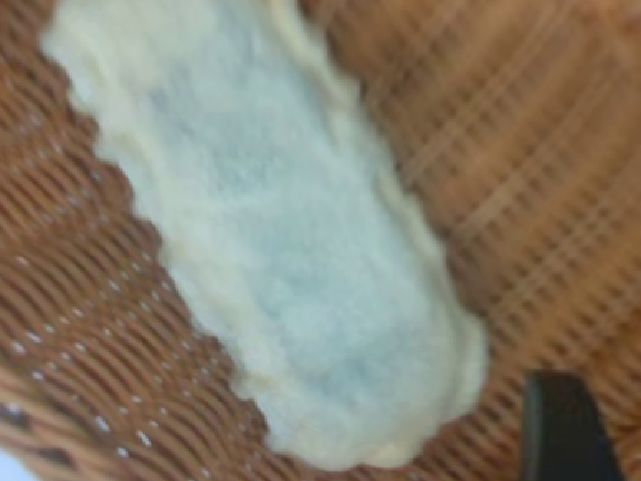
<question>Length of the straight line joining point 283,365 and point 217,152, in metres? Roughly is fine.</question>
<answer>That's roughly 0.05 metres.</answer>
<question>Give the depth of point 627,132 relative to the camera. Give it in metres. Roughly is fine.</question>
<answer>Point 627,132 sits about 0.25 metres away.</answer>
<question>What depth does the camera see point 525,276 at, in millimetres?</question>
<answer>Roughly 253 millimetres.</answer>
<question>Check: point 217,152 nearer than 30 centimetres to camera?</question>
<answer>yep</answer>
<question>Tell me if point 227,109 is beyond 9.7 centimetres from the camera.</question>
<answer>yep</answer>
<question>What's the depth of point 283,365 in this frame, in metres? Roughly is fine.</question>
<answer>Maybe 0.21 metres.</answer>
